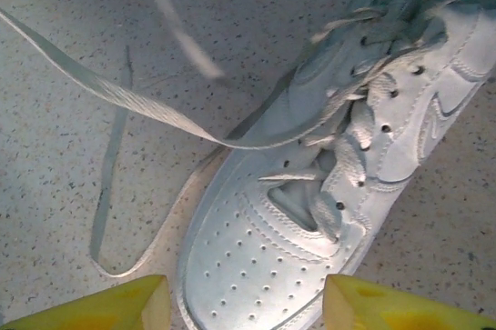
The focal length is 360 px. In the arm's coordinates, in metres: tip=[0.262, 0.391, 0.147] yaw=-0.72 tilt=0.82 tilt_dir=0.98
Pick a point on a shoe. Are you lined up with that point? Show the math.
Shoe: at (290, 214)
Spot straight below the gripper: (267, 291)
Gap right in the picture: about 0.012 m
Gap up in the picture: about 0.032 m
Picture right, in the arm's axes = (cos(yaw), sin(yaw)) = (cos(-0.72), sin(-0.72)) = (0.752, -0.659)
Picture up, in the arm's axes = (-sin(yaw), cos(yaw)) = (0.659, 0.752)
Move = gap right * picture right + gap up * picture up = 0.012 * (0.752, -0.659) + 0.032 * (0.659, 0.752) = (0.030, 0.016) m
Goal = tip + move = (0.262, 0.391) + (0.030, 0.016) = (0.292, 0.407) m
Length of the move = sqrt(0.030^2 + 0.016^2) = 0.034 m
Lined up (within 0.02 m)? 0.034 >= 0.02, so no
